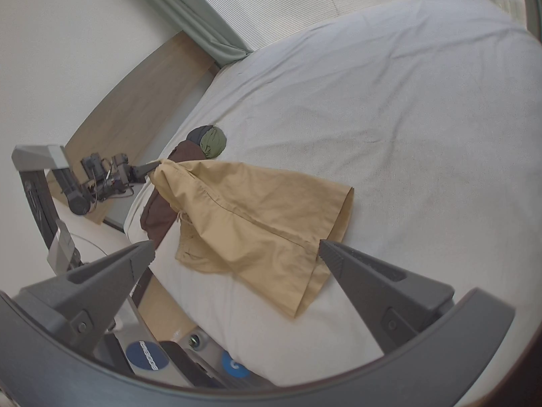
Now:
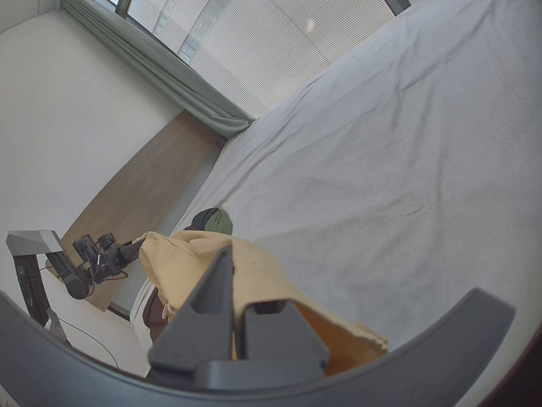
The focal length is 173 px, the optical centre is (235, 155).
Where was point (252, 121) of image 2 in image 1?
[249, 52]
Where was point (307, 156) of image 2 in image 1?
[300, 90]
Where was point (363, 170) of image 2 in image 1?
[343, 107]
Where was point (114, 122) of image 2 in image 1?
[109, 39]
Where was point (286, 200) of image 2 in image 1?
[277, 121]
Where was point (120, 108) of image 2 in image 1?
[114, 25]
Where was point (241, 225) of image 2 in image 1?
[235, 139]
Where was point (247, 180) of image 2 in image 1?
[242, 103]
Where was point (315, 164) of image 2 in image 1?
[306, 97]
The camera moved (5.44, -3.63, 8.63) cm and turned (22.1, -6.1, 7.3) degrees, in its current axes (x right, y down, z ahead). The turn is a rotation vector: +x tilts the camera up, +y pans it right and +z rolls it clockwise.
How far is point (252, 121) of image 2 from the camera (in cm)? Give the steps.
Match in image 1: (249, 52)
Lens distortion: too large to triangulate
Estimated depth ≈ 136.8 cm
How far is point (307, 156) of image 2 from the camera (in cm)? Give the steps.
Match in image 1: (300, 90)
Lens distortion: small
Corrected for the turn = (300, 90) rotated by (-22.1, 6.1, -7.3) degrees = (312, 150)
Disparity in y = 150 − 156 = -6 px, too small to triangulate
Estimated depth ≈ 47.8 cm
